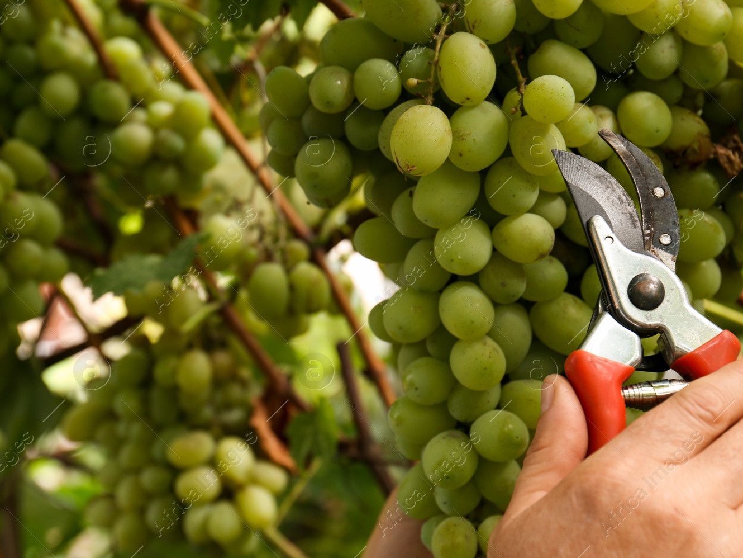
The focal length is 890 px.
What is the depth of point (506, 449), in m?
0.324
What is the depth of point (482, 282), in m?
0.337
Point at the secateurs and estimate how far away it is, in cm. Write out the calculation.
Location: (633, 293)
Edge pixels: (617, 135), (644, 406)
Apparent size = sqrt((644 - 617)^2 + (406 - 135)^2) = 272 px
Physical size ≈ 9.5 cm
Depth = focal length * physical size / apparent size = 890 * 9.5 / 272 = 31.1 cm
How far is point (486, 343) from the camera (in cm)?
32.8
